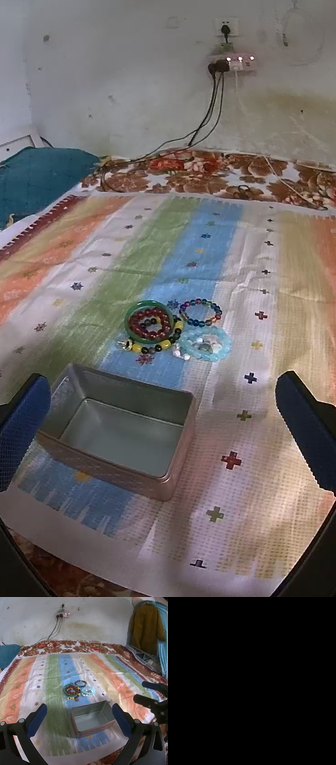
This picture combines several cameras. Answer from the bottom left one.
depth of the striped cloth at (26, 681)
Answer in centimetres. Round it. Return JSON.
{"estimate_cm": 39}
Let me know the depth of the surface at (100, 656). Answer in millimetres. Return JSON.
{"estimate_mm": 836}
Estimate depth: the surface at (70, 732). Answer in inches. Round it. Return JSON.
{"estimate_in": 9}
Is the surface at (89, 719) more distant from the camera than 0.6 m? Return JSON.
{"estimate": false}
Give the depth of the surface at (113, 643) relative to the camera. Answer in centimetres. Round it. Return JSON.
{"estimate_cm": 119}
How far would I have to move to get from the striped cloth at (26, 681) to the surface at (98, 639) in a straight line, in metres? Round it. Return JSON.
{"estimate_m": 1.10}
